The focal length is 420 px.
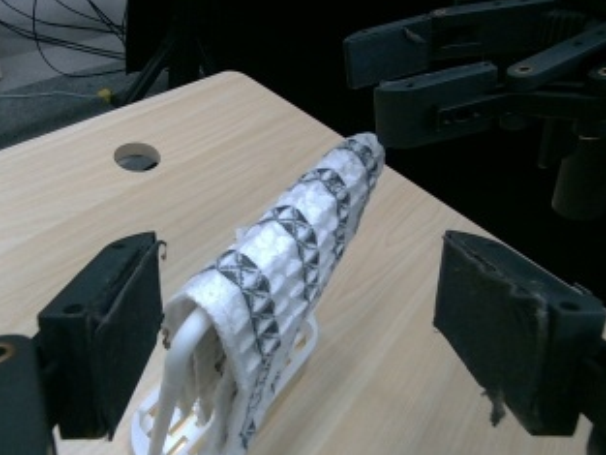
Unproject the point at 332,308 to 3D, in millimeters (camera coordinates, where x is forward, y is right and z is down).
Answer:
(389, 26, 74)

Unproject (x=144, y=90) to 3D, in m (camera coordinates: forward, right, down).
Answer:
(1.376, -0.537, -0.465)

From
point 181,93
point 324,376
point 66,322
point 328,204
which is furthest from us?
point 181,93

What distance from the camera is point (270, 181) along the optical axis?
1.585 feet

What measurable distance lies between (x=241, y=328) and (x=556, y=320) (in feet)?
0.306

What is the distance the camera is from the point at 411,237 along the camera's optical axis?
48.8cm

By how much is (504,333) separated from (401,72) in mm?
156

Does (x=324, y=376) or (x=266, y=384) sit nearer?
(x=266, y=384)

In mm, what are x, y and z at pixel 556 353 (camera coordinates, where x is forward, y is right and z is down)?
(69, 39, 20)

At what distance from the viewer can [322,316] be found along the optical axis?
1.248ft

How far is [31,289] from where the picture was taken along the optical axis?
1.032ft

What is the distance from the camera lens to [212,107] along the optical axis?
1.803 feet

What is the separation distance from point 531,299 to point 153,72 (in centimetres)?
149.6

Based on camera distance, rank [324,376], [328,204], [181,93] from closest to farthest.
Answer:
[328,204] → [324,376] → [181,93]

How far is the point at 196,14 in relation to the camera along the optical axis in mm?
1312

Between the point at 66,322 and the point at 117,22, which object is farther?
the point at 117,22

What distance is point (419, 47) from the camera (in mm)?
198

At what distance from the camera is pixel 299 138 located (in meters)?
0.557

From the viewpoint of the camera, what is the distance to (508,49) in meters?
0.195

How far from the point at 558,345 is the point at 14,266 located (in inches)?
14.74

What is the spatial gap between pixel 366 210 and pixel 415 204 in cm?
7.3

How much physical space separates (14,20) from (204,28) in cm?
94.0

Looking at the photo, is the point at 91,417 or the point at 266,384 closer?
the point at 91,417
